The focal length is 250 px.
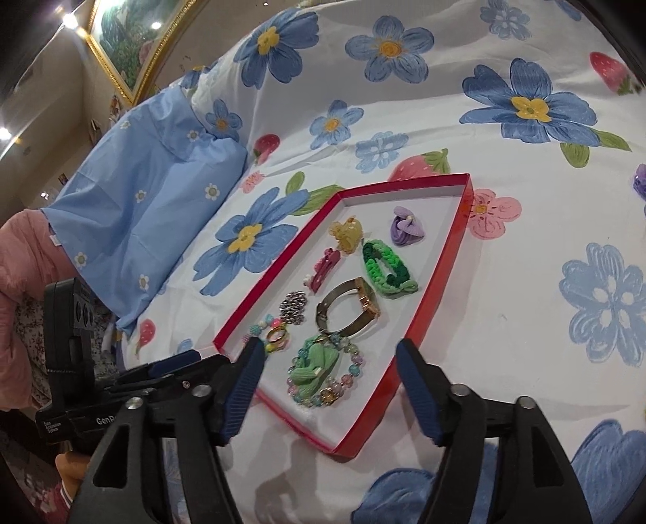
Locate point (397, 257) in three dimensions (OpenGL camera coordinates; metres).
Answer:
(0.065, 0.019, -0.228)

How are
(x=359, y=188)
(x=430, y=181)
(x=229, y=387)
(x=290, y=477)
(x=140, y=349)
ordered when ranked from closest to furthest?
(x=229, y=387)
(x=290, y=477)
(x=430, y=181)
(x=359, y=188)
(x=140, y=349)

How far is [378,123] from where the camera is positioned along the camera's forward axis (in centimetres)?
42.8

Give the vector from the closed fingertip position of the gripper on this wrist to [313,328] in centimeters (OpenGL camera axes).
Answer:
(-1.5, -1.4, -11.0)

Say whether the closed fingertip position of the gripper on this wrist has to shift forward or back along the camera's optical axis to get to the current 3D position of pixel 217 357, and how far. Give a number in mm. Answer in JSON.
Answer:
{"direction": "forward", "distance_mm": 24}

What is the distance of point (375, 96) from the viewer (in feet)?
1.385

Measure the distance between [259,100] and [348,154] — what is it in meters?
0.332

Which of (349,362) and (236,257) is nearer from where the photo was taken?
(349,362)

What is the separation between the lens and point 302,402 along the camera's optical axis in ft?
0.585

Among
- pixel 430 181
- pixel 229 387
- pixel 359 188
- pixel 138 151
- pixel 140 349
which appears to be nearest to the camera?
pixel 229 387

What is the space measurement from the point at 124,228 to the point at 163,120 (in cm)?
41.6

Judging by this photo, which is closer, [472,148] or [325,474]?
[325,474]

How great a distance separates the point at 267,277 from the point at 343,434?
0.717 ft

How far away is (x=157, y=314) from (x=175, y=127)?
663 mm

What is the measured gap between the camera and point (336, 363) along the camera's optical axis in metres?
0.192

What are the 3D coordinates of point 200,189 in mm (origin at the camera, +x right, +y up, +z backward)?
(-363, 250, -609)

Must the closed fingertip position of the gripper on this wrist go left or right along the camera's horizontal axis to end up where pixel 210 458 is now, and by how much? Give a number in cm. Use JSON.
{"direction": "left", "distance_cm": 3.2}

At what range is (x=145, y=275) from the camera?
0.522 m

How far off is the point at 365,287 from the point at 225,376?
145 millimetres

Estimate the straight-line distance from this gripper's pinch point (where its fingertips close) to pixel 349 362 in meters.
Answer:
0.068

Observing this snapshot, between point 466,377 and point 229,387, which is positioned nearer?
point 229,387

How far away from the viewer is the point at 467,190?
0.701 feet

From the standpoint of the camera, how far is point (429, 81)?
34.6cm

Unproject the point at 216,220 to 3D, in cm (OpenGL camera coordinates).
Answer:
(-29.8, 15.0, -60.4)

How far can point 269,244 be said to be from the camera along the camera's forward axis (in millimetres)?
393

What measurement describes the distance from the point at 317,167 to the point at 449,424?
1.690 ft

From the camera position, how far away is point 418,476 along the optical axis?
3.97 inches
